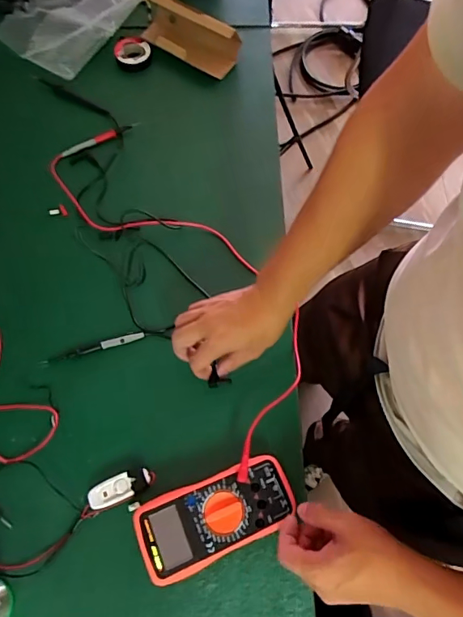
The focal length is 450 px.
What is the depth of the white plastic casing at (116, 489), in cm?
52.8
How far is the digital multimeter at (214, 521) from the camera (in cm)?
51.5
